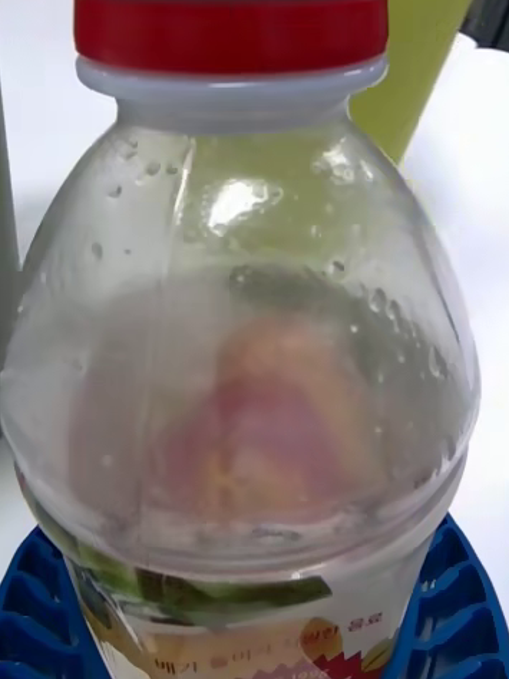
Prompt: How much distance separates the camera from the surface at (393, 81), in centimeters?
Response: About 28.1 cm.

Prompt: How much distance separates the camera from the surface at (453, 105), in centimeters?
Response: About 55.1 cm.

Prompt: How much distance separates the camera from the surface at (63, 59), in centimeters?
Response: About 52.5 cm.

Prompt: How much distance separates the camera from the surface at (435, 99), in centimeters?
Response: About 55.9 cm.

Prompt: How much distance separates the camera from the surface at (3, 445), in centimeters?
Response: About 26.0 cm.

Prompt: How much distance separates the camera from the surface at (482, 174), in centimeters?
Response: About 46.1 cm.

